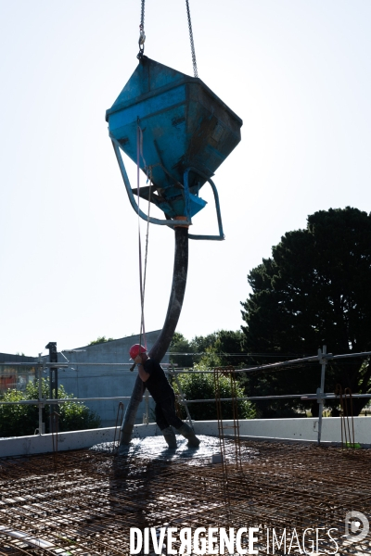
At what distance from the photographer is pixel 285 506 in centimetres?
349

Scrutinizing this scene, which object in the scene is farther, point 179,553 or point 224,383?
point 224,383

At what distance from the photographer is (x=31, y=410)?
1325 cm

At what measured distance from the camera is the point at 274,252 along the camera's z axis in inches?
1013

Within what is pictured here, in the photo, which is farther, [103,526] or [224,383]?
[224,383]

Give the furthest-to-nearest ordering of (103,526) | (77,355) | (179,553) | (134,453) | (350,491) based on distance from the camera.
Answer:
(77,355) > (134,453) > (350,491) > (103,526) > (179,553)

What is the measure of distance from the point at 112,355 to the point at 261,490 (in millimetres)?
21429

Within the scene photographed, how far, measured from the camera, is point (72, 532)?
3.19 m

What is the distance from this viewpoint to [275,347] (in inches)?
977

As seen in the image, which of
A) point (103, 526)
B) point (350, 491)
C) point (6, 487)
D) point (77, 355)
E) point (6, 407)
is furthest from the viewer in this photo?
point (77, 355)

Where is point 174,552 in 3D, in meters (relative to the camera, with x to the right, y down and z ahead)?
(-0.05, 1.37, 2.77)

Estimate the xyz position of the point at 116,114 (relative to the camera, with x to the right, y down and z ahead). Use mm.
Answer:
(-905, -2144, 7293)

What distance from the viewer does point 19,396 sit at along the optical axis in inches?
582

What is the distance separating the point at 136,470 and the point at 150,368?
4.77 feet

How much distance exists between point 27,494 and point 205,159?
4658 millimetres

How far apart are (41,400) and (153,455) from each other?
176cm

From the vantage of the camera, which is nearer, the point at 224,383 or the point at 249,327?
the point at 224,383

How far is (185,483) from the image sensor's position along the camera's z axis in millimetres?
4484

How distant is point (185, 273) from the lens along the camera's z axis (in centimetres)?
730

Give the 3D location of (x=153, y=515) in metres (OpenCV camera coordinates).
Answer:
(-0.20, 1.48, 3.46)

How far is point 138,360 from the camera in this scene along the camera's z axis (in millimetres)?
6535

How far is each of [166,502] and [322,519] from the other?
110 centimetres

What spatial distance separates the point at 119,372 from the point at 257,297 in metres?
7.17
